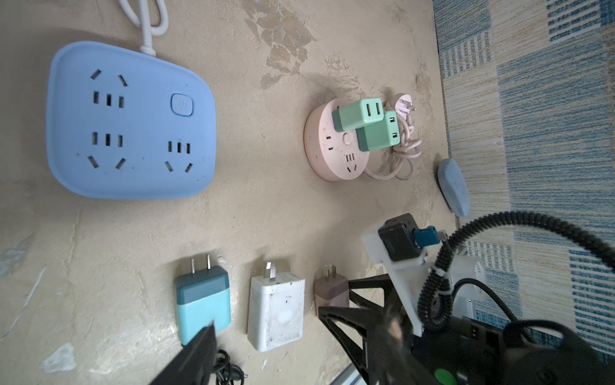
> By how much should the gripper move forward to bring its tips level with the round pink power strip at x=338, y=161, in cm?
Roughly 19.3 cm
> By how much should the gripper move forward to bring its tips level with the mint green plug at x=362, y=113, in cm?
Roughly 19.4 cm
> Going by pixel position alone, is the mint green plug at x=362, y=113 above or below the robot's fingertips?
Above
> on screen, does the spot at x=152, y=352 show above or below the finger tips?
Below
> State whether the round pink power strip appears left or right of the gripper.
Right
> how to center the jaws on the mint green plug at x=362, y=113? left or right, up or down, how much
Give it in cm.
Right: 7.5 cm / up: 4.8 cm
